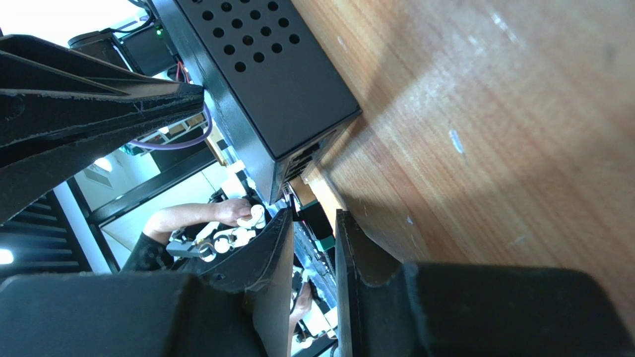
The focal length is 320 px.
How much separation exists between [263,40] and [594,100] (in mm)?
65

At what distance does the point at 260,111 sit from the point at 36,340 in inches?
2.14

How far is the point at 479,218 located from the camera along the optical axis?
5.9 centimetres

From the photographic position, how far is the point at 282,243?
0.111m

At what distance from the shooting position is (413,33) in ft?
0.158

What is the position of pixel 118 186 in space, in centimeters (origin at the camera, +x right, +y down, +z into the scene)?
(-253.3, 11.2, 413.4)

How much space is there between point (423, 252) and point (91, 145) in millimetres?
130

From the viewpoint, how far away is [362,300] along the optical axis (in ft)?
0.206

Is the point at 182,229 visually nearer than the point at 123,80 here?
No

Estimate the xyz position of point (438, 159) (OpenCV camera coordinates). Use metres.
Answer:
(0.024, -0.003, 0.060)

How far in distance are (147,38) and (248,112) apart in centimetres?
47.5

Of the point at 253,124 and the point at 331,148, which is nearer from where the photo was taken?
the point at 253,124

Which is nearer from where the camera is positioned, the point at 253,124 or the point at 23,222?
the point at 253,124

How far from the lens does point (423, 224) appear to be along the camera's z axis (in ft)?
0.268

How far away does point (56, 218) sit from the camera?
3586 millimetres

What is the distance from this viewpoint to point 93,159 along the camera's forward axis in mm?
130

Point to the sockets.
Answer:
[301, 159]

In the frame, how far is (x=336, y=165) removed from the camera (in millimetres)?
122
